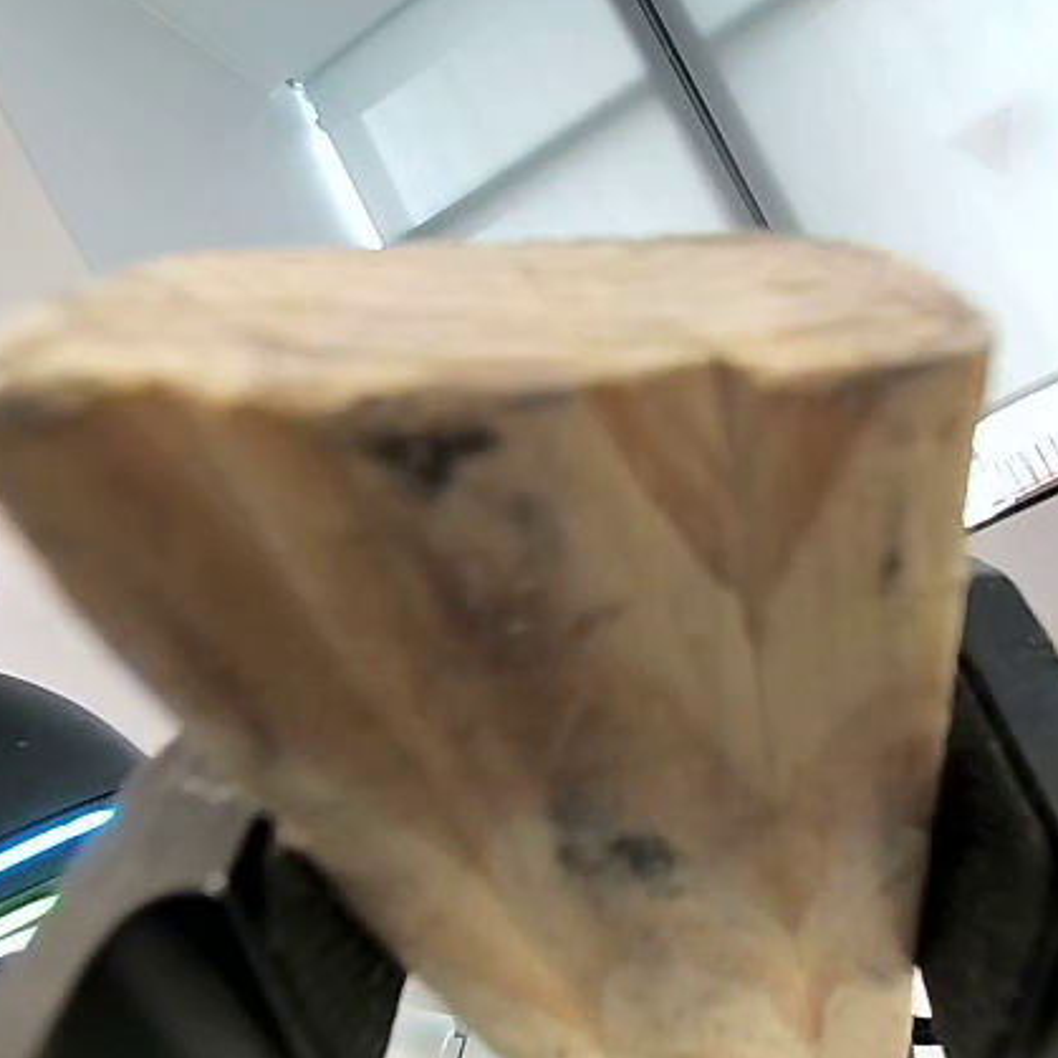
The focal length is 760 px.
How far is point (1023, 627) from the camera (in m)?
0.064
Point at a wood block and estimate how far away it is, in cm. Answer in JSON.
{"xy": [501, 544], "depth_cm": 4.7}
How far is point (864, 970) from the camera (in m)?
0.065
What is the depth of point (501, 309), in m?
0.050
